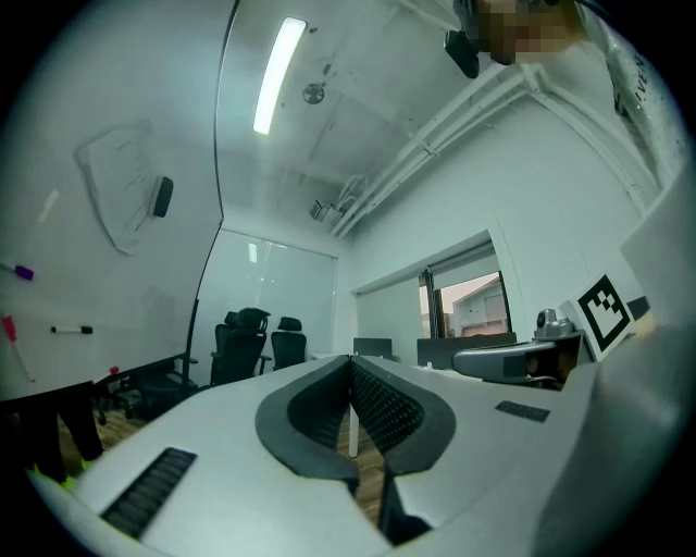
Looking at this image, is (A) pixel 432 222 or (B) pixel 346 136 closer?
(A) pixel 432 222

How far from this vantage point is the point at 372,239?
2.671 meters

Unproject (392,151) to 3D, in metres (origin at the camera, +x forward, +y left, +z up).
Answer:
(2.176, -0.690, 1.950)

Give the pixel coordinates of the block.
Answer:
(163,198)

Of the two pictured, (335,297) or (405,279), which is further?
(335,297)

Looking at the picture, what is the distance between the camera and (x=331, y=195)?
304.1 cm

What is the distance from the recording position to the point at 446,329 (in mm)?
1472

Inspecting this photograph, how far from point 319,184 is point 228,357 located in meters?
3.171

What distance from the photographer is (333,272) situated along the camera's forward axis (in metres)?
2.887

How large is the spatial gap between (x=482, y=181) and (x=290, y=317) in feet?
9.323

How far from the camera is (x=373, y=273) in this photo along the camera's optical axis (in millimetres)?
2428

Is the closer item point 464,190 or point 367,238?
point 464,190

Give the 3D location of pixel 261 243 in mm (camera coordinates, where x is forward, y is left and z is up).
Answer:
(2382, 1362, 510)

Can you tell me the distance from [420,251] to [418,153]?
1.149 metres

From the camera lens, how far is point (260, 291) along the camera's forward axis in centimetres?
220.0

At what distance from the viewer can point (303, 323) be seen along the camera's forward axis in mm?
2394

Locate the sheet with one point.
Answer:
[116, 196]

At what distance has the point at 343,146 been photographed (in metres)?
2.176

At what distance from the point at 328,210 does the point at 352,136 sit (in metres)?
1.269
